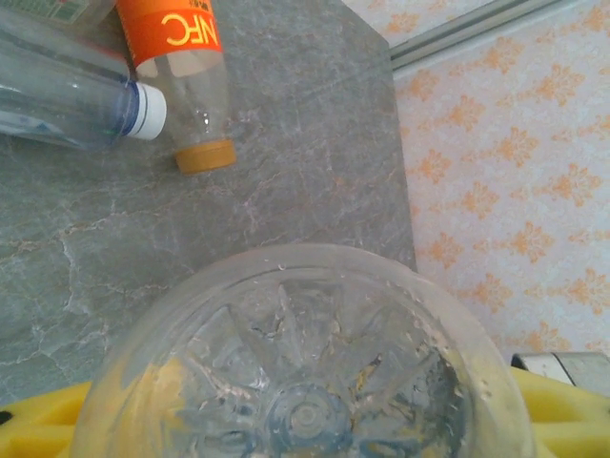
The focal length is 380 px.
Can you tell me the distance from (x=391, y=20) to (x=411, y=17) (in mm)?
30

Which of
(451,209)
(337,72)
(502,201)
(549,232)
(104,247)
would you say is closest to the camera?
(104,247)

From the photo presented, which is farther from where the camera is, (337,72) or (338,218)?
(337,72)

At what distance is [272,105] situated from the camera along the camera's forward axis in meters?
0.367

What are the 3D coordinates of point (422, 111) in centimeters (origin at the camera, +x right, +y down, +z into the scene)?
(20.9, -20.3, 63.9)

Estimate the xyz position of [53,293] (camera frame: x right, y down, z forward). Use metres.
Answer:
(-0.134, 0.035, 0.203)

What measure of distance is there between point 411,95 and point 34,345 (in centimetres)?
63.9

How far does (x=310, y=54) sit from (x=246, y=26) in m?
0.101

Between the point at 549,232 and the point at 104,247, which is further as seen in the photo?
the point at 549,232

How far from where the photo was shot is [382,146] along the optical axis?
0.551 metres

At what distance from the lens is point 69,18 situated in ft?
0.656

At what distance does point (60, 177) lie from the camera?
0.213 m

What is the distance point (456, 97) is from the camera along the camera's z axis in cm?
60.4

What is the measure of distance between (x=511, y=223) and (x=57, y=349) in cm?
56.8

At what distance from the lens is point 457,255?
597mm

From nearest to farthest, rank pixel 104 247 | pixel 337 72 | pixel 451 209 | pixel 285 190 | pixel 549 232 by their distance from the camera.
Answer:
pixel 104 247 → pixel 285 190 → pixel 337 72 → pixel 549 232 → pixel 451 209

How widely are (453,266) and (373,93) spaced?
298mm

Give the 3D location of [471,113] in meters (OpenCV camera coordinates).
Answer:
(0.270, -0.184, 0.589)

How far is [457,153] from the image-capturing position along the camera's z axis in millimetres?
601

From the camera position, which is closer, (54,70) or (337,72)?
(54,70)

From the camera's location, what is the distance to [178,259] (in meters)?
0.265

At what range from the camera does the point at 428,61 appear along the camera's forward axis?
2.062ft

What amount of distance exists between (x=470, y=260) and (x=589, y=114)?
250mm
